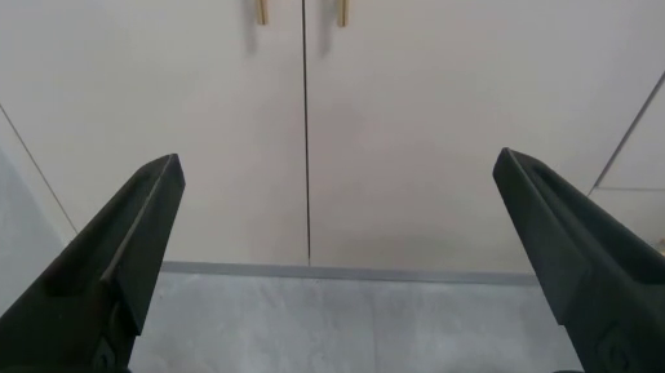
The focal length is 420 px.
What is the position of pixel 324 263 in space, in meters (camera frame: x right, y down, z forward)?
(-0.015, 0.126, 0.684)

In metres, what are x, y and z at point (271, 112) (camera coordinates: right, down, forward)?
(-0.071, -0.084, 0.481)

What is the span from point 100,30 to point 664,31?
0.565m

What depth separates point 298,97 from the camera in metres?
0.469

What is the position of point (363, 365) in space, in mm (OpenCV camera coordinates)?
(48, 289, 681)

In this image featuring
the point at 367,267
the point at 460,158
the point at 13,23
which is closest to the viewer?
the point at 13,23

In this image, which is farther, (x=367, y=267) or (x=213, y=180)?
(x=367, y=267)

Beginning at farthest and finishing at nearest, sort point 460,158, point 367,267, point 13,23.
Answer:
point 367,267, point 460,158, point 13,23

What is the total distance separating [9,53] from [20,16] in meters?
0.050

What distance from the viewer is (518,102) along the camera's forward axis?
0.488 m

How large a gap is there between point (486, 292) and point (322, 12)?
1.982 feet

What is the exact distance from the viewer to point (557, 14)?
419 mm

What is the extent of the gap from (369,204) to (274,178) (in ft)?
0.457

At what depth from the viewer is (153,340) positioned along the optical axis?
2.273ft

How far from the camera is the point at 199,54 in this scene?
429 millimetres

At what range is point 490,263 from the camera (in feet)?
2.298

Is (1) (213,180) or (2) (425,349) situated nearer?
(1) (213,180)

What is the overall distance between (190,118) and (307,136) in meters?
0.139

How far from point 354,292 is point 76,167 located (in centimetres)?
49.6

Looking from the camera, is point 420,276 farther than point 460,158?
Yes

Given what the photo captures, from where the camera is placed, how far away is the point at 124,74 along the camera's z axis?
44.1 centimetres

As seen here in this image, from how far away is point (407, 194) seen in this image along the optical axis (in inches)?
22.91

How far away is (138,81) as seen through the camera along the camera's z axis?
44.8cm
